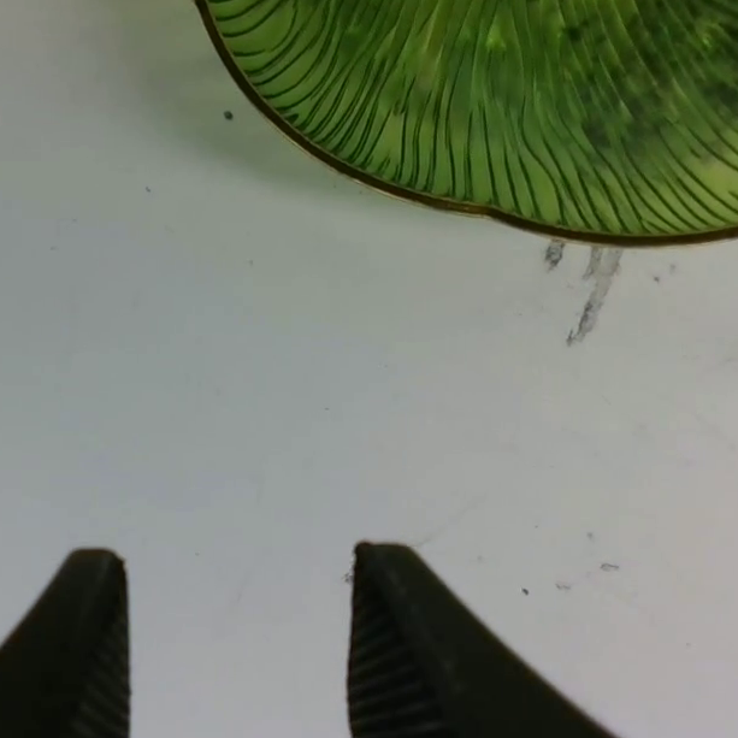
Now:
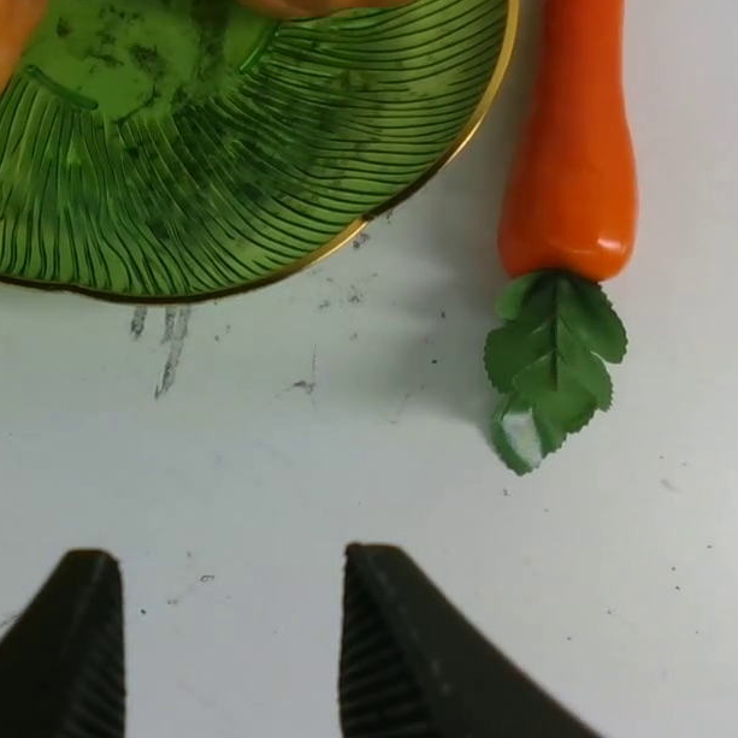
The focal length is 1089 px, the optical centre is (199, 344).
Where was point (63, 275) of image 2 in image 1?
[477, 192]
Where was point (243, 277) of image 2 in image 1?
[718, 215]
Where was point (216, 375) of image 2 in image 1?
[648, 325]
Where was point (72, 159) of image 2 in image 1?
[494, 39]
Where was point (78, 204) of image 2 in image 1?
[497, 97]
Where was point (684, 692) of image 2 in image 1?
out of view
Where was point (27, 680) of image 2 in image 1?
on the gripper
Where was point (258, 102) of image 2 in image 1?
out of view
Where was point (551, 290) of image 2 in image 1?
out of view
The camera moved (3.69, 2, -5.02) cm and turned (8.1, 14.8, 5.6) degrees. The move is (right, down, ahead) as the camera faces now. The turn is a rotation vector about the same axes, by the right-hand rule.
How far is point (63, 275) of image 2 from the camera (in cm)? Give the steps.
Same point in image 1: (477, 192)
Lens distortion: small
Without the rotation = (477, 192) rotated by (-8.1, -14.8, -5.6) degrees = (181, 338)
Parallax in x = 181 − 63 = 118 px
Pixels from centre = 181 − 199 = -18 px
Depth = (focal length × move right − pixels from centre × move ahead) / parallax = (1089 × 3.69 − (-18) × (-5.02)) / 118 = (4018.41 − 90.36) / 118 = 3928.05 / 118 = 33.3 cm
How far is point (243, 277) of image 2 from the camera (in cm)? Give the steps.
Same point in image 1: (718, 215)
Lens distortion: small
Without the rotation = (718, 215) rotated by (-8.1, -14.8, -5.6) degrees = (395, 342)
Parallax in x = 395 − 243 = 152 px
Pixels from centre = 395 − 199 = 196 px
Depth = (focal length × move right − pixels from centre × move ahead) / parallax = (1089 × 3.69 − 196 × (-5.02)) / 152 = (4018.41 − (-983.92)) / 152 = 5002.33 / 152 = 32.9 cm
